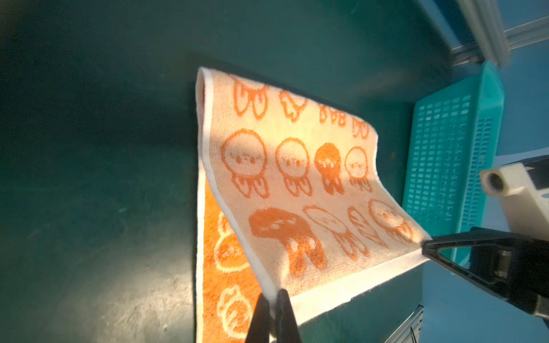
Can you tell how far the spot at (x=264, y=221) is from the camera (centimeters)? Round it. 14 cm.
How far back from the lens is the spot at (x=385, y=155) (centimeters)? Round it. 36 cm.
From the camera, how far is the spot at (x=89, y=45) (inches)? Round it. 5 in.
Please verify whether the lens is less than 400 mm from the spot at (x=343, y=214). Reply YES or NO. YES.
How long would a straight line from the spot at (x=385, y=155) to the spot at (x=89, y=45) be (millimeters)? 405 mm.
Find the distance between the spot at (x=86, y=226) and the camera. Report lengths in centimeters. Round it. 13 cm.
